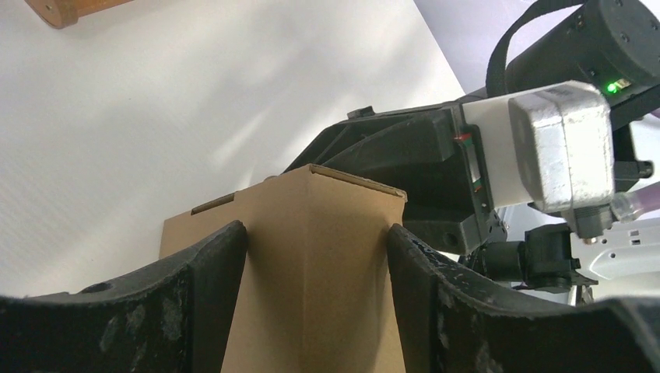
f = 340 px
(1) How far apart are the jaw tips and the cardboard at (314,322)?
Solution: The gap is 0.048 metres.
